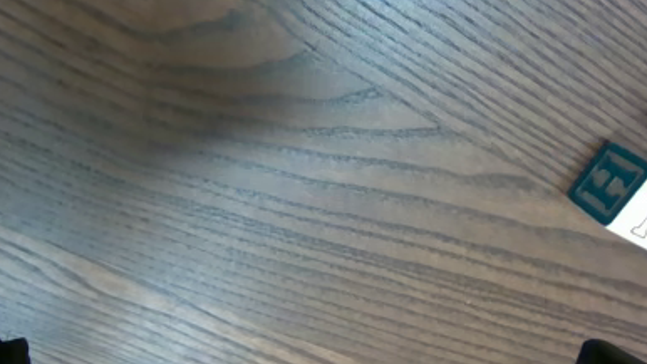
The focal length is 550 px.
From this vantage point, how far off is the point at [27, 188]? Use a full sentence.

The camera depth at the point at [27, 188] is 20.7cm.

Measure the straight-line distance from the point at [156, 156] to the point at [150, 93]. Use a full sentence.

Going straight from the point at [156, 156] to the point at [150, 93] covers 2.6cm.

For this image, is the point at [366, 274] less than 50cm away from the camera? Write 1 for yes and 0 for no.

1

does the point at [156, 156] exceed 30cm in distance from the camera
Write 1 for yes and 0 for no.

0

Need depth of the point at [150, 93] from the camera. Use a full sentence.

Measured from the camera, the point at [150, 93] is 20.0cm away.

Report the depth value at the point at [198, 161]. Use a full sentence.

In this image, the depth of the point at [198, 161] is roughly 21.5cm.

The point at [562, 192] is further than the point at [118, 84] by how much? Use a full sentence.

The distance from the camera to the point at [562, 192] exceeds that to the point at [118, 84] by 5.5cm.

